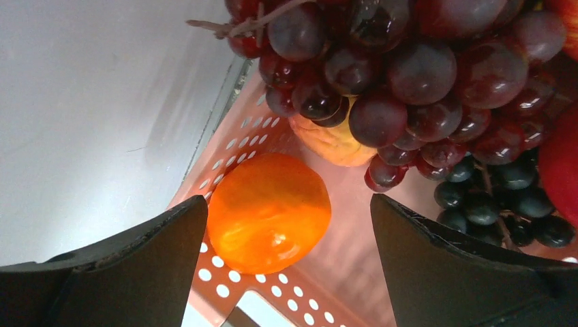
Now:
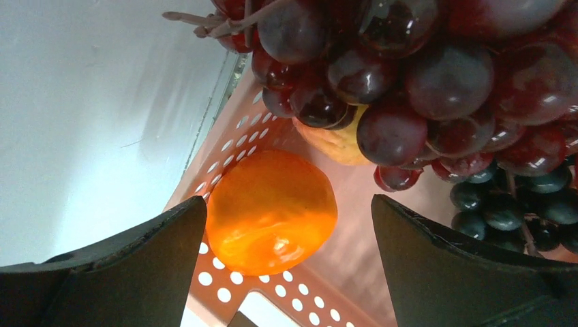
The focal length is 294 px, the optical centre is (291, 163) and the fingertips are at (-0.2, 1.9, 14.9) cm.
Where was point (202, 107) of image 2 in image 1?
[202, 121]
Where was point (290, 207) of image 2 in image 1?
[289, 199]
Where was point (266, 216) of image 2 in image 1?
[266, 208]
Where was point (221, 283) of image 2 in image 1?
[220, 280]
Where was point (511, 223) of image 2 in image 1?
[489, 217]
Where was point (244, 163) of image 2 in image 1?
[245, 163]
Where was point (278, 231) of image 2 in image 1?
[276, 223]
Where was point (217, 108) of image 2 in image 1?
[217, 121]
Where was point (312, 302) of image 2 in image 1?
[307, 304]
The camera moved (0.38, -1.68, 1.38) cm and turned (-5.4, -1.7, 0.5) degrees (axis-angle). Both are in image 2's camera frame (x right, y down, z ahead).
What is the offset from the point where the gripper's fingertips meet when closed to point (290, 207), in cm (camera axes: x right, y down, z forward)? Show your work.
Same point in image 1: (289, 199)
Lens distortion: small
Without the rotation = (289, 199) rotated by (5.4, 1.7, -0.5) degrees = (298, 171)
Parallax in y = 171 - 207 = -36 px
Pixels from centre = 171 - 163 = 8 px
Depth = (focal length × move down - pixels from centre × move ahead) / parallax = (294 × (-1.68) - 8 × 1.38) / (-36) = (-493.92 - 11.04) / (-36) = -504.96 / (-36) = 14.0 cm
Right of the camera = (x - centre x) × depth / focal length = (290 - 291) × 14.0 / 294 = 0.0 cm
Down from the camera = (y - centre y) × depth / focal length = (207 - 163) × 14.0 / 294 = 2.1 cm
Offset = (right, down, depth) - fingertips = (0.0, 2.1, 14.0) - (-0.2, 1.9, 14.9) = (0.2, 0.2, -0.9) cm
Between the fingers? yes
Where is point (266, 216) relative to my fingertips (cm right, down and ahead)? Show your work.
Same point in image 1: (266, 208)
Lens distortion: small
Without the rotation = (266, 208) rotated by (5.4, 1.7, -0.5) degrees = (275, 180)
Parallax in y = 180 - 216 = -36 px
Pixels from centre = 180 - 163 = 17 px
Depth = (focal length × move down - pixels from centre × move ahead) / parallax = (294 × (-1.68) - 17 × 1.38) / (-36) = (-493.92 - 23.46) / (-36) = -517.38 / (-36) = 14.4 cm
Right of the camera = (x - centre x) × depth / focal length = (266 - 291) × 14.4 / 294 = -1.2 cm
Down from the camera = (y - centre y) × depth / focal length = (216 - 163) × 14.4 / 294 = 2.6 cm
Offset = (right, down, depth) - fingertips = (-1.2, 2.6, 14.4) - (-0.2, 1.9, 14.9) = (-1.0, 0.7, -0.5) cm
Between the fingers? yes
